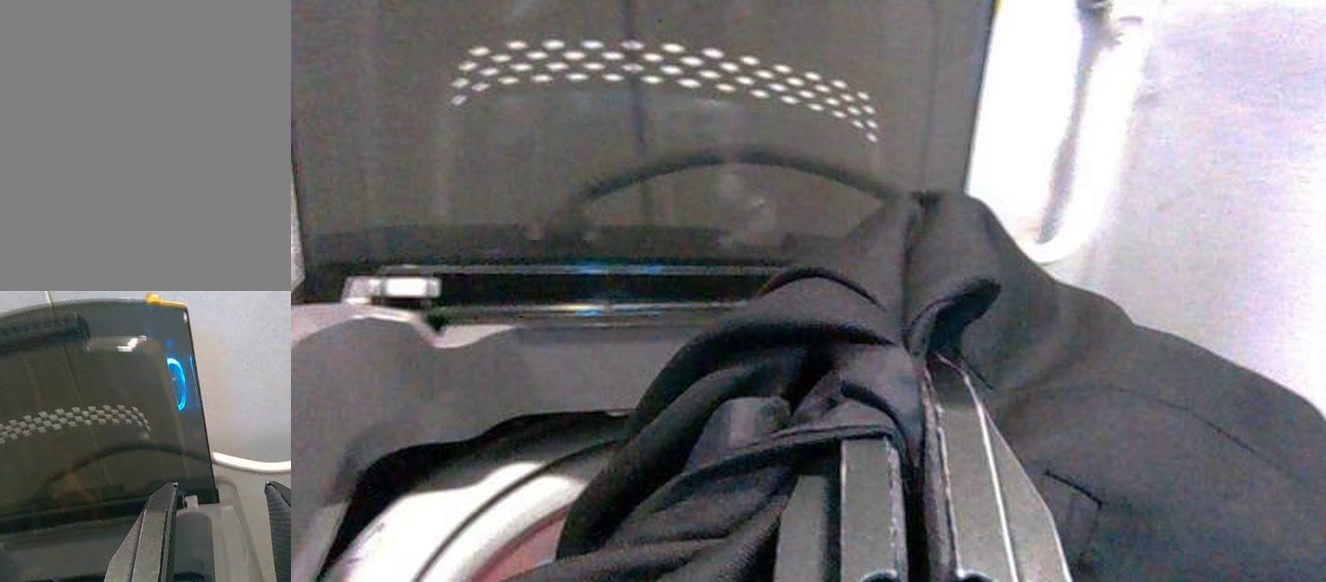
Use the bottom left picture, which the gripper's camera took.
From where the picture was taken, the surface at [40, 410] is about 0.467 m away.
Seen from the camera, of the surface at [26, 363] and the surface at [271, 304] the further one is the surface at [271, 304].
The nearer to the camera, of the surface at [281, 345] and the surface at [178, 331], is the surface at [178, 331].
